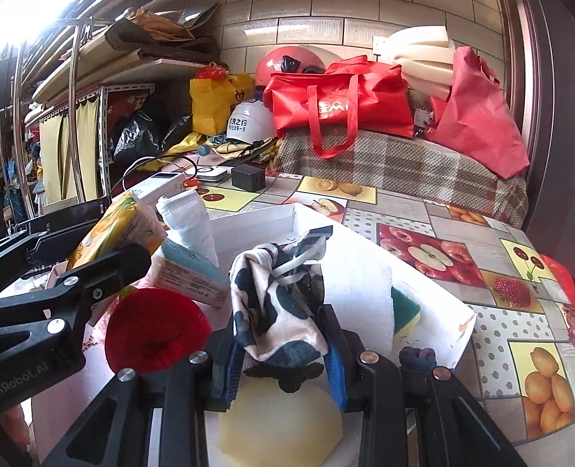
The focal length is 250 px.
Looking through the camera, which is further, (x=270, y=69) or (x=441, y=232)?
(x=270, y=69)

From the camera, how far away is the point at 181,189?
0.435 metres

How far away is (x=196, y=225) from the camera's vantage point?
211mm

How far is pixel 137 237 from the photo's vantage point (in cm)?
10.9

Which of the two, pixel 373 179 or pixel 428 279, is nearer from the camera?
pixel 428 279

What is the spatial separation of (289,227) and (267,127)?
0.578 metres

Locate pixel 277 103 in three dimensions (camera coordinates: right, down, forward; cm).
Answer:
(-2.6, -36.4, 63.0)

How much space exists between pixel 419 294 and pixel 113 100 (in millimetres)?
1200

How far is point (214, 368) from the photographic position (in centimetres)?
7.2

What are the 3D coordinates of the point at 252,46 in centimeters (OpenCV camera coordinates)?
(-14.8, -82.6, 85.8)

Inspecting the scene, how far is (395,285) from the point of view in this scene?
21.4cm

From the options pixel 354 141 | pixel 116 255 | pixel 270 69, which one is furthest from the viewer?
pixel 270 69

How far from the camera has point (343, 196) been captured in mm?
468

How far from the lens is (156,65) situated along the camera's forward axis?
58.9cm

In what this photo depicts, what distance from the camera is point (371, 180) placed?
63.2 cm

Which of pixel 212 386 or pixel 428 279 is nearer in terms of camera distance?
pixel 212 386

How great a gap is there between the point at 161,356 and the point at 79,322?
6.0cm

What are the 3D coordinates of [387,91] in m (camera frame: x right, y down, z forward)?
(0.254, -0.366, 0.523)

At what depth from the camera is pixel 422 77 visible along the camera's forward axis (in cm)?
54.1

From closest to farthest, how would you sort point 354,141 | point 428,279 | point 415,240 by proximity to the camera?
point 428,279 → point 415,240 → point 354,141

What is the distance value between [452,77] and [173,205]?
75.7 centimetres

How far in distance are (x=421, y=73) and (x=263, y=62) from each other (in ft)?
1.692

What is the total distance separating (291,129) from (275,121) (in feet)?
0.172
